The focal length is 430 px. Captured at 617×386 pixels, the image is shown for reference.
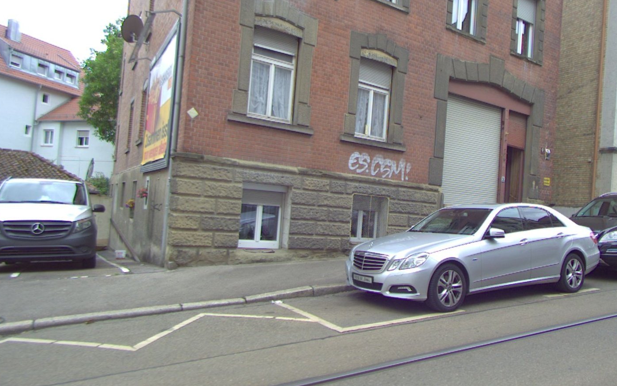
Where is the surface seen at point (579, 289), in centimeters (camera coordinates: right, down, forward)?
(458, 156, 712)

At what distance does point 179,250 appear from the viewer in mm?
8119

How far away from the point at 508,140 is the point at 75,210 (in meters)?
11.5

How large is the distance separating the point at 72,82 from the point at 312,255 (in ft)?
127

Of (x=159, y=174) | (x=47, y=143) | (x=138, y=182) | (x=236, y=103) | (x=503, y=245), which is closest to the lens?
(x=503, y=245)

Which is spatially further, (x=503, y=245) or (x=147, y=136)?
(x=147, y=136)

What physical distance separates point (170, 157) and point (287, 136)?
237 centimetres

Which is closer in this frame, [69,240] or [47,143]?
[69,240]

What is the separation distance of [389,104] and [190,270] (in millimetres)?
5968

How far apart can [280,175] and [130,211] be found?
295 inches

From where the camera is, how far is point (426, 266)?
5628 millimetres

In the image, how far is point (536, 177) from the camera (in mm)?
13277

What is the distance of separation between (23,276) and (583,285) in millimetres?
9479

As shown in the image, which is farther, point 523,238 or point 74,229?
point 74,229

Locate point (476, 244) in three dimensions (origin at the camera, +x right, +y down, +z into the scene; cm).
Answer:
(241, 70, 610)

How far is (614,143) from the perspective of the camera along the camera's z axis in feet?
50.5

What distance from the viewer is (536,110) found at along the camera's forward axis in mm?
13204

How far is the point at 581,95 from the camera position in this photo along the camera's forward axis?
16.4 metres

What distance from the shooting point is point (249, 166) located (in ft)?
28.7

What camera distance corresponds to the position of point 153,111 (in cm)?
1052

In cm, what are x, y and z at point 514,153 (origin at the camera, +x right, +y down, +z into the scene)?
(651, -121, 1342)

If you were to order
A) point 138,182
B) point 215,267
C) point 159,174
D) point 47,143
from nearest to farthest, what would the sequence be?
point 215,267 → point 159,174 → point 138,182 → point 47,143

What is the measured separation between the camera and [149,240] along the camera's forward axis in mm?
9939
